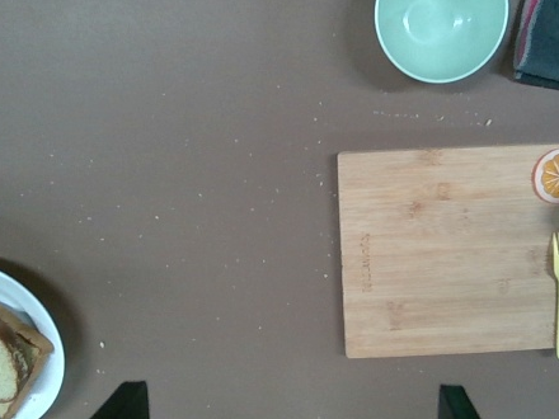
(1) How far into the scene is the point at <351, 408>, counting from the camera? Tell me briefly.
Solution: Somewhere near 590 mm.
(2) i need the depth for the point at <73, 39>
Tell me briefly.
Solution: It's about 516 mm away.
(3) Is the gap between the camera and the point at <273, 282> smaller than 230 mm? Reply YES or NO.
Solution: NO
(4) The point at <37, 326> vs the point at <328, 33>: is the first one farther from the camera? Reply YES or NO.
Solution: YES
(5) From the camera, how far is the point at <385, 384>? Tell me briefly.
Solution: Estimated at 577 mm.
(6) Determine whether the point at <238, 189> is positioned at a distance of less than 870 mm from the camera. Reply YES or NO.
Solution: YES
(7) How far is the point at <238, 189> located from the point at <73, 39>? Tell me briefly.
Solution: Just about 221 mm.
